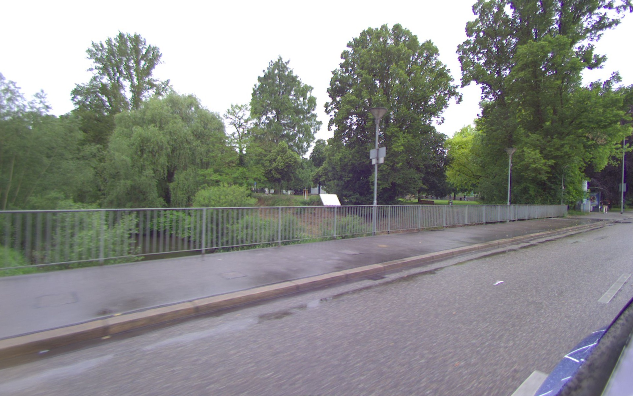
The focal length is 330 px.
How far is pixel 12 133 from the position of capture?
27119 mm

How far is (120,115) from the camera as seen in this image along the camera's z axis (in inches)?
1977

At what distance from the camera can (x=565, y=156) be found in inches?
989

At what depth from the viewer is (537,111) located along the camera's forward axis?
89.1 ft

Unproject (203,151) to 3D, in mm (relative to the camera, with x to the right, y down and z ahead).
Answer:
(-17225, -6478, 51667)

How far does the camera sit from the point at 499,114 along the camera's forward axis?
32062 mm

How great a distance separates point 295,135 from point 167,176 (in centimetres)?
2567

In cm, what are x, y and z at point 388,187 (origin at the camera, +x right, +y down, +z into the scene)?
(917, -76, 3948)

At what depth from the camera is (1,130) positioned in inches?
1046

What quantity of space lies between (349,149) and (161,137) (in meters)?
26.5

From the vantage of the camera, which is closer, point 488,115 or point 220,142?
point 488,115

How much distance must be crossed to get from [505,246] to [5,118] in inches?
1426

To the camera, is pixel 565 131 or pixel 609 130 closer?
pixel 609 130

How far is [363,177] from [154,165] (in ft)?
97.6

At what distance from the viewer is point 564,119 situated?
26.8m

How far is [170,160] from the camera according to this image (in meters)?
49.8

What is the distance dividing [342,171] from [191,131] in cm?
2829

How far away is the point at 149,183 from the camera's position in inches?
1714

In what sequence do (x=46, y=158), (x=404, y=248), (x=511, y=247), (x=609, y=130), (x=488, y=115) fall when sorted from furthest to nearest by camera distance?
(x=488, y=115) > (x=46, y=158) > (x=609, y=130) > (x=511, y=247) > (x=404, y=248)

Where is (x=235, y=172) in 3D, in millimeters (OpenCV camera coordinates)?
(-12274, -3395, 52195)

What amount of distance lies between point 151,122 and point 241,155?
46.9 feet

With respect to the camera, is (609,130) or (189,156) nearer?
(609,130)

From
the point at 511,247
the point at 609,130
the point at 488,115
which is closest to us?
the point at 511,247
